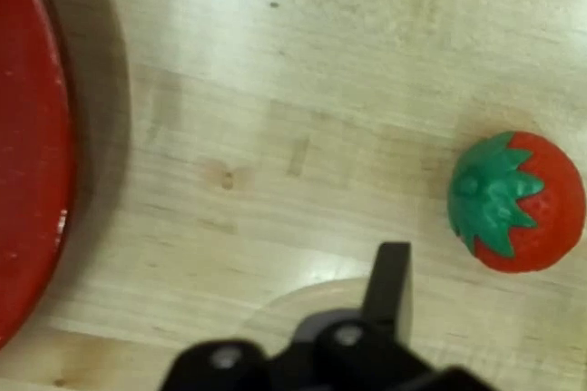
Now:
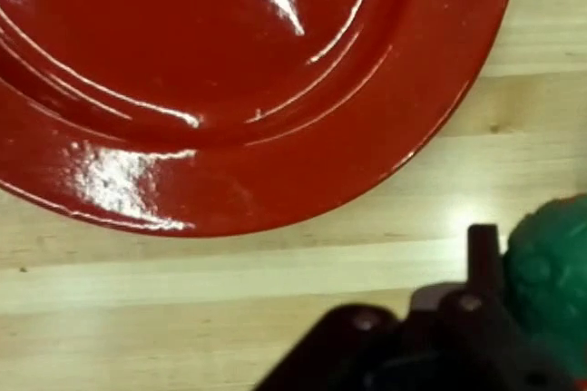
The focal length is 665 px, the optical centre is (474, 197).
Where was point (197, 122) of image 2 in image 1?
out of view
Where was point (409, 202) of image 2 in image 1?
out of view
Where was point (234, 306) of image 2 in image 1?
out of view
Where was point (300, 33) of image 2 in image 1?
out of view
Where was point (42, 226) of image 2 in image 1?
out of view
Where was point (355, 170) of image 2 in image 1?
out of view
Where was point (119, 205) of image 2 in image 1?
out of view
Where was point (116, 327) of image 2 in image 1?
out of view
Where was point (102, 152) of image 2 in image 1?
out of view
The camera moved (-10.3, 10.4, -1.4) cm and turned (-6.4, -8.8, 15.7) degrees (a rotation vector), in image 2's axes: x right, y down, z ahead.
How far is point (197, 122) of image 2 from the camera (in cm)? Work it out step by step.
In image 1: out of view, so can't triangulate
Estimated depth ≈ 27.8 cm
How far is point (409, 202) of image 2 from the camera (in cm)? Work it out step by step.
In image 1: out of view, so can't triangulate
Estimated depth ≈ 30.4 cm
